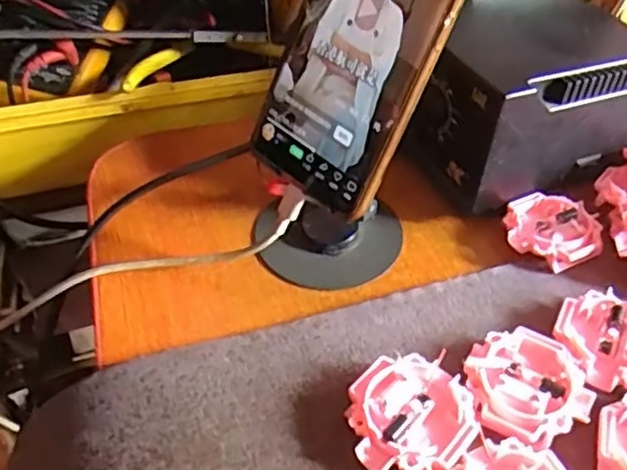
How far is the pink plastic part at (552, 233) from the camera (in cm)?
37.3
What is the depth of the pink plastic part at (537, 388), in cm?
29.5
